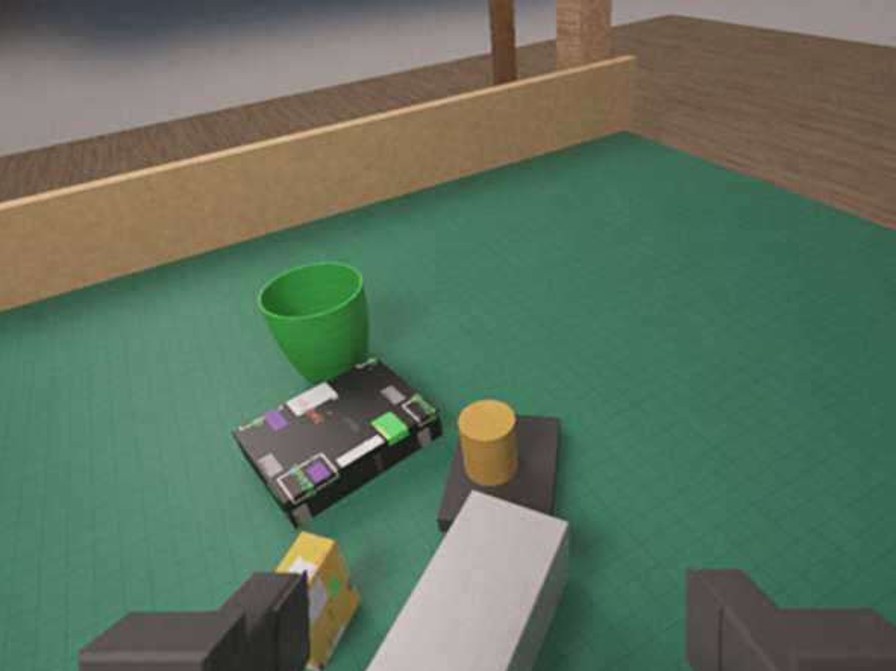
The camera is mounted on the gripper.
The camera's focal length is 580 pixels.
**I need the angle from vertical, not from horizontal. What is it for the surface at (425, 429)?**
approximately 0 degrees

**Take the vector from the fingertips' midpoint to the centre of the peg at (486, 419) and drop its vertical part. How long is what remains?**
approximately 20.3 cm

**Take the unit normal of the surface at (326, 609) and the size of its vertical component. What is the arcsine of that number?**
approximately 0 degrees

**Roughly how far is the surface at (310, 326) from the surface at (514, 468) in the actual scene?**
approximately 20.0 cm

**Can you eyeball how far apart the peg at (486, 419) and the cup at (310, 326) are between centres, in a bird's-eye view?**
approximately 20.6 cm

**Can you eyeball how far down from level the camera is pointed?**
approximately 36 degrees

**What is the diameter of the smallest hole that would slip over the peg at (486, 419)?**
approximately 3.8 cm

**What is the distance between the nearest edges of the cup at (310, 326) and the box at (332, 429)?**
approximately 1.1 cm

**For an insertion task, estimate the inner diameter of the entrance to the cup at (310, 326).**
approximately 8.4 cm

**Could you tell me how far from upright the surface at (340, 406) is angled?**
approximately 90 degrees

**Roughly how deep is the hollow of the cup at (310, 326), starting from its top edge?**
approximately 8.2 cm

